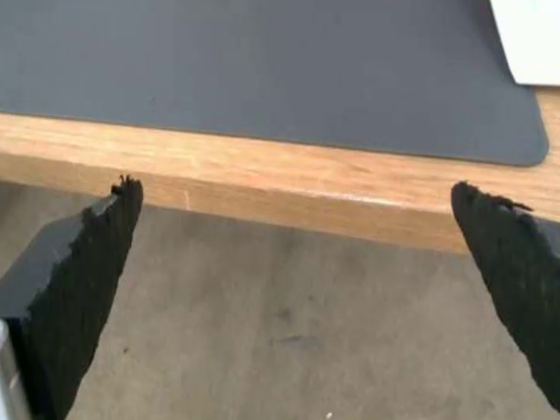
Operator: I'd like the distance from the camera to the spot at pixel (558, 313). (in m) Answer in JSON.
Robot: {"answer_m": 0.087}
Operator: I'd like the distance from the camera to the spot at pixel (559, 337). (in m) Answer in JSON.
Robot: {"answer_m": 0.087}
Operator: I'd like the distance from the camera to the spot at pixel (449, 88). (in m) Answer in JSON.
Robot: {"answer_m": 0.246}
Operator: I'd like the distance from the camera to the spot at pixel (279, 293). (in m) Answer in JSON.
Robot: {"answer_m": 1.069}
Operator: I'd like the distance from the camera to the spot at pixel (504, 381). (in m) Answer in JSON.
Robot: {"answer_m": 0.923}
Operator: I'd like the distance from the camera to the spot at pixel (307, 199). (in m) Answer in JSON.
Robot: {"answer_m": 0.222}
